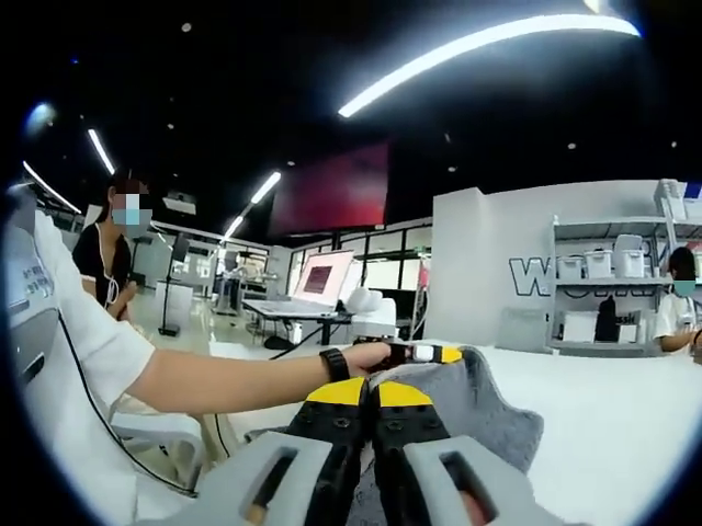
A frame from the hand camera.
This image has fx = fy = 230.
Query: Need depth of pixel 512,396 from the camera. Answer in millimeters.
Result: Looks like 391mm.
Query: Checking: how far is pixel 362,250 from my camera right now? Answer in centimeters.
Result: Looks like 527.9cm.
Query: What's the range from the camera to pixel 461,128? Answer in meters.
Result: Depth: 1.948m.
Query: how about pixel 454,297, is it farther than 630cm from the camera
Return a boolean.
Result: false
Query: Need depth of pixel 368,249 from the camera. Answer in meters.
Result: Somewhere near 5.137m.
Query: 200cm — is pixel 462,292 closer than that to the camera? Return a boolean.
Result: false
